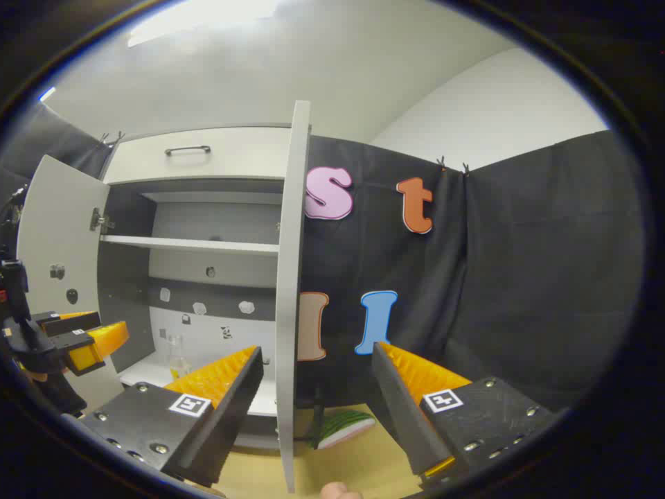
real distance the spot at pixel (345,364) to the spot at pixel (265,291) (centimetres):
48.8
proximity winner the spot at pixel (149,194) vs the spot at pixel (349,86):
spot at pixel (149,194)
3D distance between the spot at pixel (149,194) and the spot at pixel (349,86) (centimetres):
167.2
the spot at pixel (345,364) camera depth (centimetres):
80.1
